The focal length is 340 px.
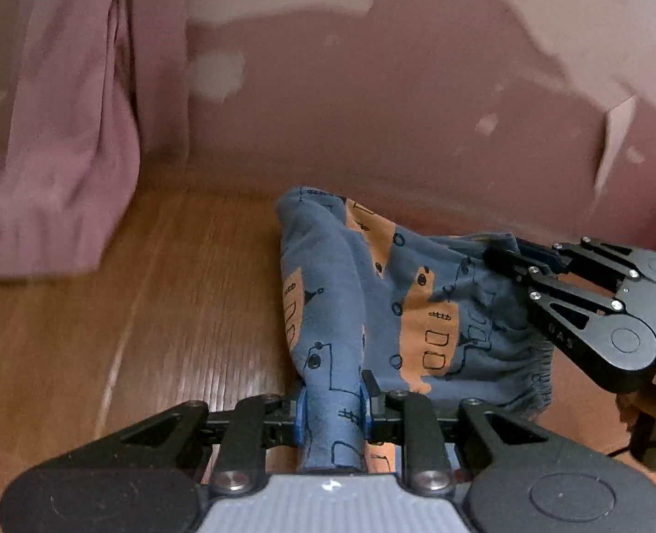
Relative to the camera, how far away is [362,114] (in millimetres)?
380

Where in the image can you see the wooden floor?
(145,310)

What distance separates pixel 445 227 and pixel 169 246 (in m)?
0.310

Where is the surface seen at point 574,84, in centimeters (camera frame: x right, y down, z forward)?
(35.6, -27.8, 34.6)

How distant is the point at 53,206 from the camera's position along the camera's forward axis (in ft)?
0.604

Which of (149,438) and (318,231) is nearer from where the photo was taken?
(149,438)

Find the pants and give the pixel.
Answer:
(388, 301)

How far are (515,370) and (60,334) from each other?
0.315 meters

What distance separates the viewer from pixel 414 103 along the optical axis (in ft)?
1.235

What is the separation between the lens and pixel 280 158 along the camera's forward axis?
0.403m

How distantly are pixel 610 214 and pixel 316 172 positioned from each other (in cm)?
58.1

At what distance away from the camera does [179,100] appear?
29.5 cm

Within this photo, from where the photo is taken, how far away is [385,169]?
43.0cm

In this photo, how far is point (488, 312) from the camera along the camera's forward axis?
9.10 inches

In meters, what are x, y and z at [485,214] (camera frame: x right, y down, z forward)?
(0.239, -0.083, 0.475)

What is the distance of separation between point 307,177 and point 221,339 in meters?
0.272

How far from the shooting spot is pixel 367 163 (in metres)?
0.421

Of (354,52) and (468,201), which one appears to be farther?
(468,201)
